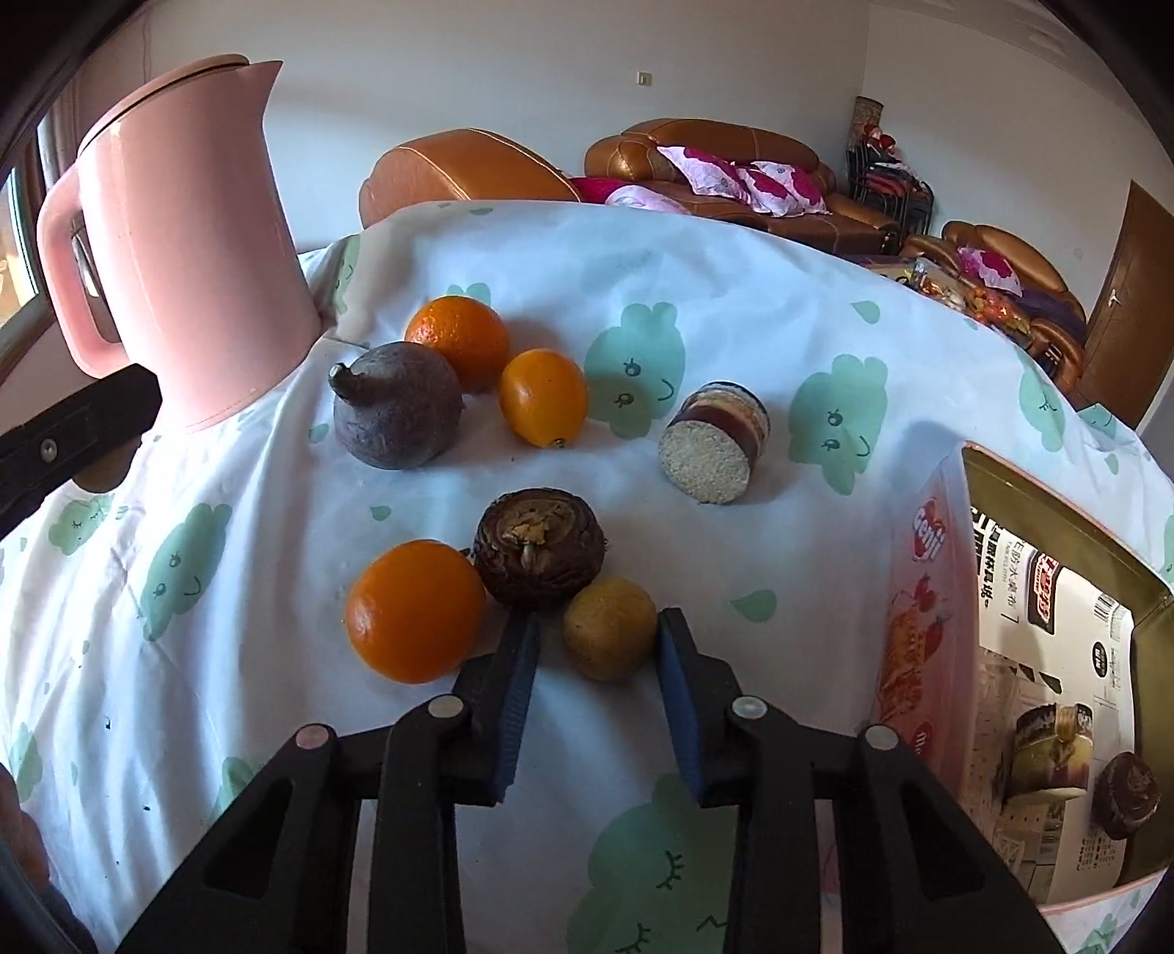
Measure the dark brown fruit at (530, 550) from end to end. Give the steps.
Real span ≈ 3.6 cm
Endpoints: (481, 576), (594, 517)
Span in the image = √((594 - 481)² + (576 - 517)²) = 127 px
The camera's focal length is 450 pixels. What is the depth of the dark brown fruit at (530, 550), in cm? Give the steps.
Depth = focal length · real span / span in the image = 450 · 3.6 / 127 = 12.8 cm
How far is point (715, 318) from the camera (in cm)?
17.9
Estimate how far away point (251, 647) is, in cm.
11.0
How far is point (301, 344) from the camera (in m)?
0.23
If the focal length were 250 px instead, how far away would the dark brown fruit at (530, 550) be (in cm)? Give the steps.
Depth = focal length · real span / span in the image = 250 · 3.6 / 127 = 7.1 cm
